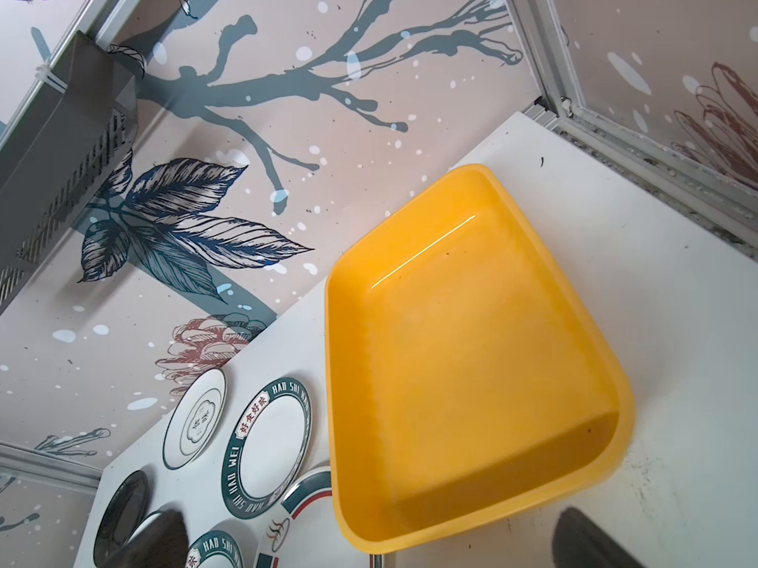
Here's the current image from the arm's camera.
With the gripper fingers opening to 530 mm, is the yellow plastic bin at [481, 400] narrow enough to fit between them? Format: JSON
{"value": true}
Regarding the picture, is the yellow plastic bin at [481, 400] down or up from the small black plate at [127, 506]? Format: JSON
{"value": "up"}
Compared with the small black plate at [127, 506], is the yellow plastic bin at [481, 400] closer to the camera or farther from it? Format: JSON
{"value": "closer"}
Which way must the yellow plastic bin at [481, 400] move to reach the small black plate at [127, 506], left or right? Format: JSON
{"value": "left"}
